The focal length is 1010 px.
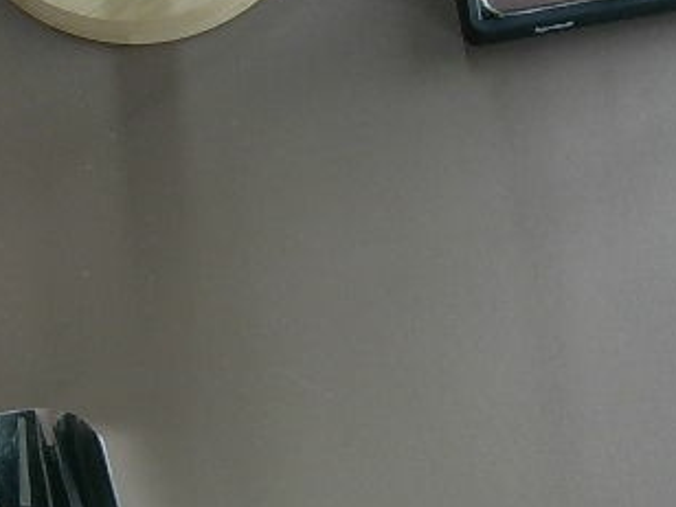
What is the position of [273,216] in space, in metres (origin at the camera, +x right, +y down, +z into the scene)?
(-0.026, -0.015, 0.407)

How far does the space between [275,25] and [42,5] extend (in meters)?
0.093

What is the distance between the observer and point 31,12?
1.360ft

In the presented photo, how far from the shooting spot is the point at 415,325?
400 mm

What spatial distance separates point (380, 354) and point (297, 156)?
0.086m

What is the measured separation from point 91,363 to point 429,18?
195mm

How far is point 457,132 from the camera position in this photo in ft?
1.357

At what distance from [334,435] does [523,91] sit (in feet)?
0.521

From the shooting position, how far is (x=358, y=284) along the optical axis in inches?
15.85

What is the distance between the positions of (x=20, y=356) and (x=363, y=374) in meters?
0.134

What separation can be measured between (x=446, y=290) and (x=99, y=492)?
15.3 cm

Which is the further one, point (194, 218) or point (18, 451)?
point (194, 218)

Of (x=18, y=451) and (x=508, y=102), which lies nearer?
(x=18, y=451)

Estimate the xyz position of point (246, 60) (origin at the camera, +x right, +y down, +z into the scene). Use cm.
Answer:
(-3.7, -7.8, 41.7)

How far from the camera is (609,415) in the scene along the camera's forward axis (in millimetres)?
396

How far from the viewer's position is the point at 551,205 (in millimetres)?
409

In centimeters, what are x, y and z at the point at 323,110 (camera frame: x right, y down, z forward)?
(-0.6, -5.7, 41.4)

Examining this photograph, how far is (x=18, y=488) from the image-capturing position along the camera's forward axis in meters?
0.371

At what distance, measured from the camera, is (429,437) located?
1.289 ft

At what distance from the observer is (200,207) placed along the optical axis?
16.00 inches
